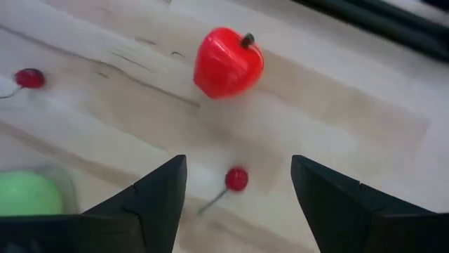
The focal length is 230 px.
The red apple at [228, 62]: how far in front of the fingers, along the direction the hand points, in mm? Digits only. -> 87
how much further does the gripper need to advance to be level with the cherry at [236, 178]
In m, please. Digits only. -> 0.085
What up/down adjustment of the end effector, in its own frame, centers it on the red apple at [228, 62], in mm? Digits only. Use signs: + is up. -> 39
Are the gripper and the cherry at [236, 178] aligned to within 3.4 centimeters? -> no
